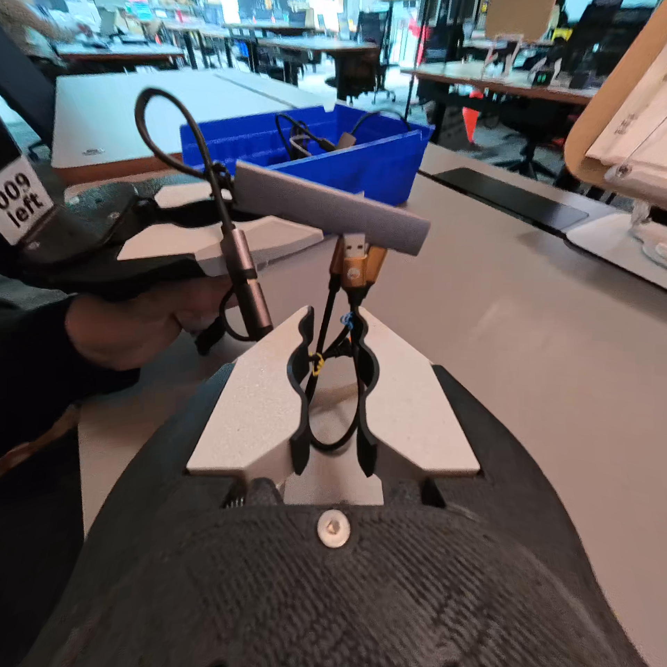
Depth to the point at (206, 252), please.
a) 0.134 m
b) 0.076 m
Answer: a
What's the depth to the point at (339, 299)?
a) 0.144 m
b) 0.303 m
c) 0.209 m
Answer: b
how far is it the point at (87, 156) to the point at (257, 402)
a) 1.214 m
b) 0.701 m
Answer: b
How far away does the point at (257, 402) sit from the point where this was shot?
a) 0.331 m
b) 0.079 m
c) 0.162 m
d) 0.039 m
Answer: b
